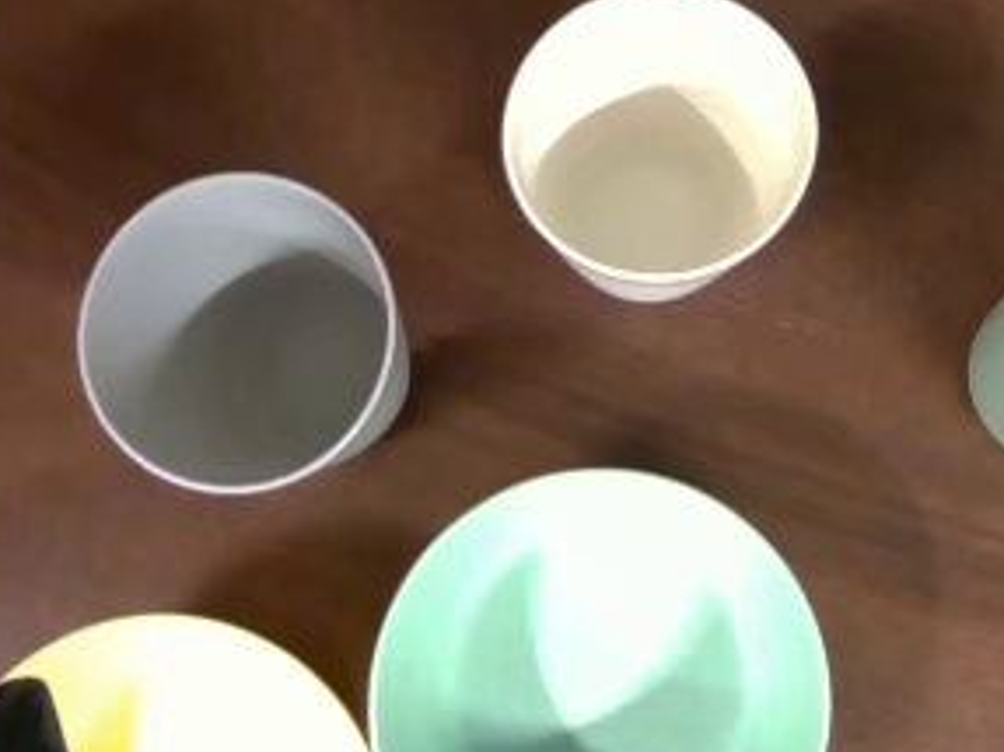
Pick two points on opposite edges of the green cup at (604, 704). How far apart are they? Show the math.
Real span ≈ 12.0 cm
Endpoints: (372, 704), (827, 704)
Apparent span = 827 - 372 = 455 px
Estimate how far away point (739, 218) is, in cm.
35.6
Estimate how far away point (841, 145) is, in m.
0.370
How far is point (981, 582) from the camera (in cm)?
34.8
